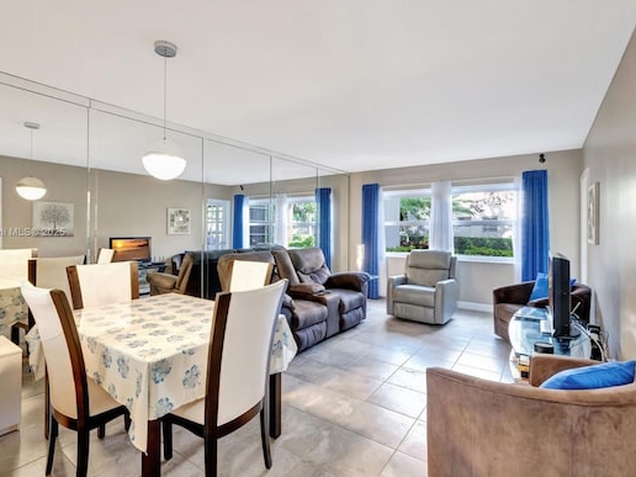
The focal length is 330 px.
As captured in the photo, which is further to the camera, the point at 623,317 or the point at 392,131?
the point at 392,131

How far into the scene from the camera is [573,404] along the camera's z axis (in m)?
1.08

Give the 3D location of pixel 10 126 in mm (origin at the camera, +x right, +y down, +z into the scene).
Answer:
(-2661, -970, 2711)

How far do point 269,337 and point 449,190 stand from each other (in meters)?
4.66

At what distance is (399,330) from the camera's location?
4259mm

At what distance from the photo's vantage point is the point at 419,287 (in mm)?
4729

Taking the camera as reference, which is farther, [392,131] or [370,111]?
[392,131]

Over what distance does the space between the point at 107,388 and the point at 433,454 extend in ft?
4.58

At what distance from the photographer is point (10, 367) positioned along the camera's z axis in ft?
6.57

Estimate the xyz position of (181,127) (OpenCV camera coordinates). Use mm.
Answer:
(-1480, -1200, 3484)

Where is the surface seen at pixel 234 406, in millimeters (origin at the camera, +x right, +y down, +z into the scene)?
(-388, 771, 1522)

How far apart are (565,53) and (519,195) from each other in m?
3.28

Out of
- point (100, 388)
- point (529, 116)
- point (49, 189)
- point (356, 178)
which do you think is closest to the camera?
point (100, 388)

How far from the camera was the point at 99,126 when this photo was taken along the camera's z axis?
9.64 ft

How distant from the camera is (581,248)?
4579mm

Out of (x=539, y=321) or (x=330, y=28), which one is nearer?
(x=330, y=28)

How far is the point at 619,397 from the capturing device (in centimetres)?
107

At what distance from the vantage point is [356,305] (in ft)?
14.4

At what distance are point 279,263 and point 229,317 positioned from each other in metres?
2.71

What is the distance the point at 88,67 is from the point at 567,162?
5.61 metres

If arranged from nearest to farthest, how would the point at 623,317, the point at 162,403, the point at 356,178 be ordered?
the point at 162,403 → the point at 623,317 → the point at 356,178

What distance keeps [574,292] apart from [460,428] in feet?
8.79

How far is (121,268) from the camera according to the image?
2368mm
